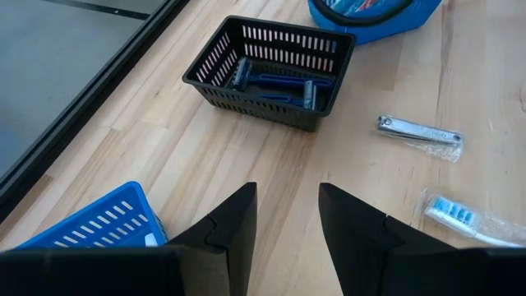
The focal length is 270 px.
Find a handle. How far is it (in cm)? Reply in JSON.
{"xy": [339, 19], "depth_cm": 29.7}
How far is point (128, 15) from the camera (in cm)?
200.5
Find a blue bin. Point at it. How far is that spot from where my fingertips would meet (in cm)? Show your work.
Where the fingertips would meet: at (289, 196), depth ≈ 11.0 cm
Blue bin: at (393, 16), depth ≈ 30.8 cm
Forward = object depth - fingertip depth = 30.8 - 11.0 = 19.8 cm
Right of the fingertips ≈ 13.9 cm
Down from the fingertips ≈ -17.5 cm
Distance = √(forward² + right² + down²) = √(19.8² + 13.9² + (-17.5)²) = 29.9 cm
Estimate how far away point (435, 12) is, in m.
0.36
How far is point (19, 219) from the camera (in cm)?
26.9
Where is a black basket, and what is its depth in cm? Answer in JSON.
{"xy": [289, 49], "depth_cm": 31.7}
